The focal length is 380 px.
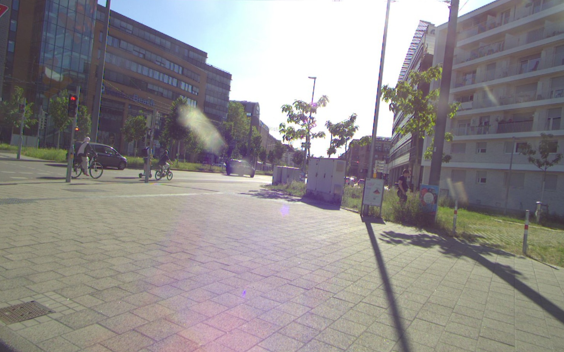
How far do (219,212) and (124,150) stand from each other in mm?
74401

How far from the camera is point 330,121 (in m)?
33.3

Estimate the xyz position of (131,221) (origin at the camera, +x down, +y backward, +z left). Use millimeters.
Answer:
(865, -7500, 2940)

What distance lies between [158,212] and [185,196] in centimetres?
425

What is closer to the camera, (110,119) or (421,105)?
(421,105)

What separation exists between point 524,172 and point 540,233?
26.1m

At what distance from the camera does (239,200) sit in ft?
46.3

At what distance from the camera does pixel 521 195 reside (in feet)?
120

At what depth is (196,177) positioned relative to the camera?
29.4 meters

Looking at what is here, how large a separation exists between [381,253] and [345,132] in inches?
1029

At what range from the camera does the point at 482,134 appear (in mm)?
40357

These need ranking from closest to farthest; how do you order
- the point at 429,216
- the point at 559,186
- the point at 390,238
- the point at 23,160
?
the point at 390,238 → the point at 429,216 → the point at 23,160 → the point at 559,186

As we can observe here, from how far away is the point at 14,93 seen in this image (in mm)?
60443

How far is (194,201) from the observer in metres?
12.0

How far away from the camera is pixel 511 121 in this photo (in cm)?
3704

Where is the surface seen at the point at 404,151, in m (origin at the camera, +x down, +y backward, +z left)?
(-3.72, -60.84, -19.70)

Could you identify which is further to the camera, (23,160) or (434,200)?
(23,160)

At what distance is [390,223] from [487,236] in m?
2.74

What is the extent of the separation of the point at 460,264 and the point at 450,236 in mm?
3446

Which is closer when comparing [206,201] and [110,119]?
[206,201]

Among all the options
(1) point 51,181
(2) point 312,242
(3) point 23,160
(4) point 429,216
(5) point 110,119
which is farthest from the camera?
(5) point 110,119

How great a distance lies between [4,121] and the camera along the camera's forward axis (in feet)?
196

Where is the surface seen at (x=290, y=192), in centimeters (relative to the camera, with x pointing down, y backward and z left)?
(86, -2013, -44)
